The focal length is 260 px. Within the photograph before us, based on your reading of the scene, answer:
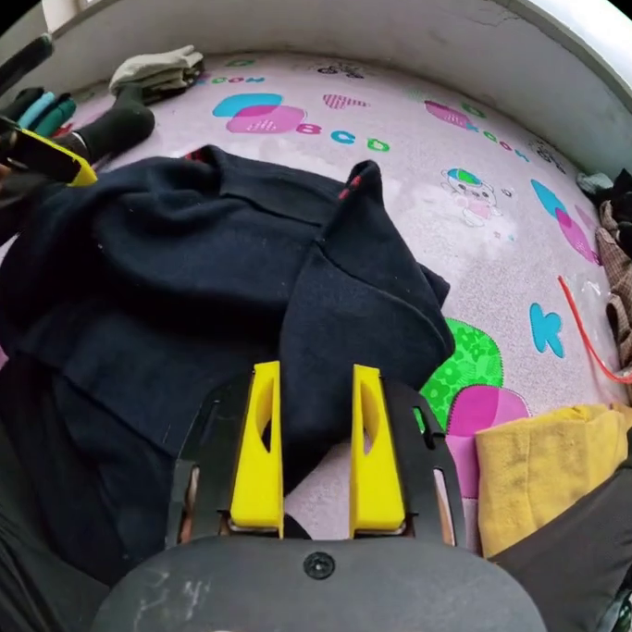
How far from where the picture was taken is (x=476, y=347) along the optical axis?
30.3 centimetres

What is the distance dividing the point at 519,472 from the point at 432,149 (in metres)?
0.590

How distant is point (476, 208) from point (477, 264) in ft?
0.442

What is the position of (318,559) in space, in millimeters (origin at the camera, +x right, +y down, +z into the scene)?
(0, 51, 40)

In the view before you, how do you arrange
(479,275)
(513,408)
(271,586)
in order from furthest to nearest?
(479,275)
(513,408)
(271,586)

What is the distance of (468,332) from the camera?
0.310 m

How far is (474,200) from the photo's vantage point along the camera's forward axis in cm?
41.8

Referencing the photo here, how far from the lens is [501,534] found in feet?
0.566

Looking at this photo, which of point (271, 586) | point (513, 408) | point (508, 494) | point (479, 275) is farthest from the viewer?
point (479, 275)

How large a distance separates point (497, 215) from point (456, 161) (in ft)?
0.498

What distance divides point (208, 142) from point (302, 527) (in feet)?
2.022

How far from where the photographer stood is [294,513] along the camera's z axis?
0.704ft

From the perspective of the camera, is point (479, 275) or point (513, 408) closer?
point (513, 408)

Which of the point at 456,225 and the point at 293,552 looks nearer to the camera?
the point at 293,552

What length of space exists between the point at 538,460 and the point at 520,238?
0.394m

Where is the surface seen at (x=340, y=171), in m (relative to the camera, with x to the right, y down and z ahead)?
(0.039, -0.238, 0.400)

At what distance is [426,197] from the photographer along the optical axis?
0.398 metres

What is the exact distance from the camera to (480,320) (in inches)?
12.56

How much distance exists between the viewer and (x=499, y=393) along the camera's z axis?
28.2 cm

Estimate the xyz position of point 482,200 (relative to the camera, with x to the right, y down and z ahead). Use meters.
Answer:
(0.313, -0.235, 0.424)

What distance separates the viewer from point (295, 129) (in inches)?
17.62

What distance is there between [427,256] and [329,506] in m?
0.340

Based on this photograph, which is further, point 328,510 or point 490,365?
point 490,365
